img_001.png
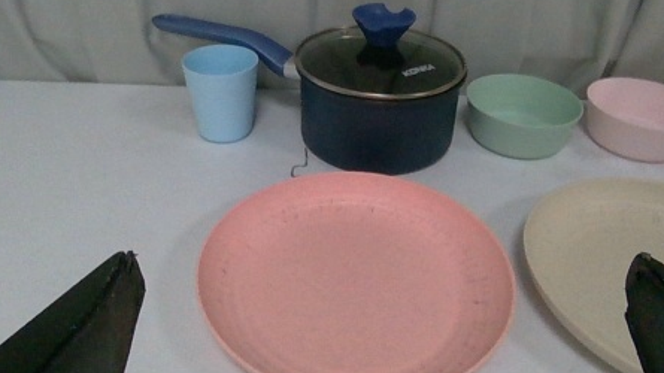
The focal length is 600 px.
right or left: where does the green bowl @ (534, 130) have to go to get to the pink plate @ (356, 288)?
left
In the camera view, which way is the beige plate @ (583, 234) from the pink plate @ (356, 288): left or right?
right
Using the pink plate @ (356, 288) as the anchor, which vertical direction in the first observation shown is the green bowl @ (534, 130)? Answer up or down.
up
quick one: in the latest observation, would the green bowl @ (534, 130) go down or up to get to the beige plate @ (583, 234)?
down
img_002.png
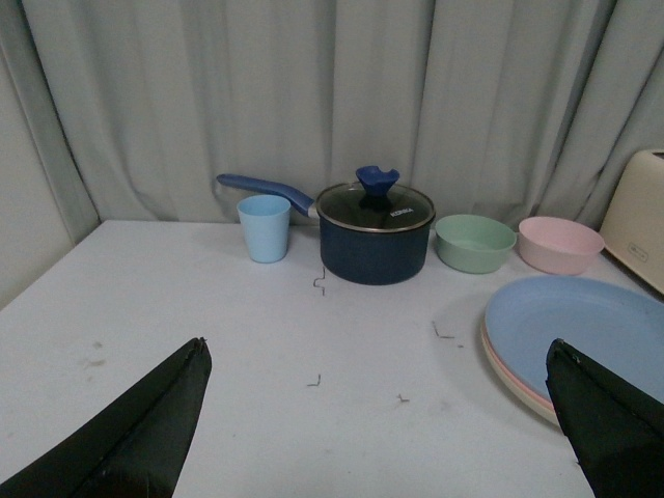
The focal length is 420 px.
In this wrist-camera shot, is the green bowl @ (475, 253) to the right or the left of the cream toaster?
left
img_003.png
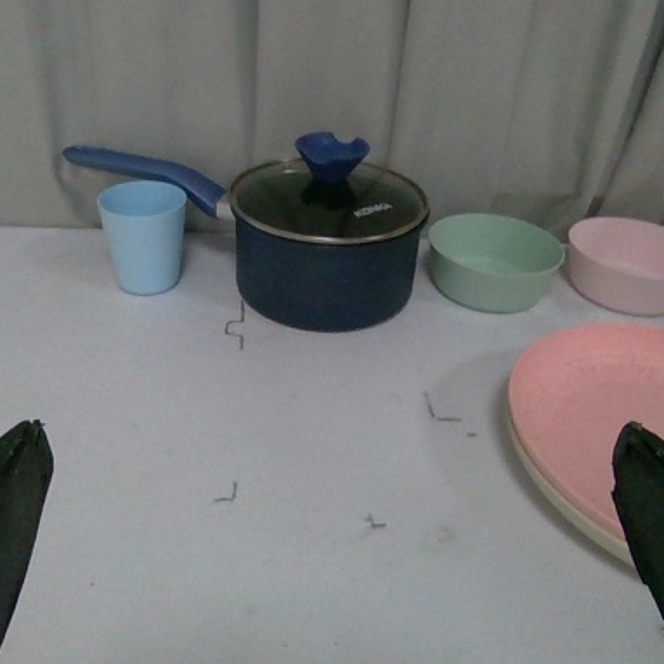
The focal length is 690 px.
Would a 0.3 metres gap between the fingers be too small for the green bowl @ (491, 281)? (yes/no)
no
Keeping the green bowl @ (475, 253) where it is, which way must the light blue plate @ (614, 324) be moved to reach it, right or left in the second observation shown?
left
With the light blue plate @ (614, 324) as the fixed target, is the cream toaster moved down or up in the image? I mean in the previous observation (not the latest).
down
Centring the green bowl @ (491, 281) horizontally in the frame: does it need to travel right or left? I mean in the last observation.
left
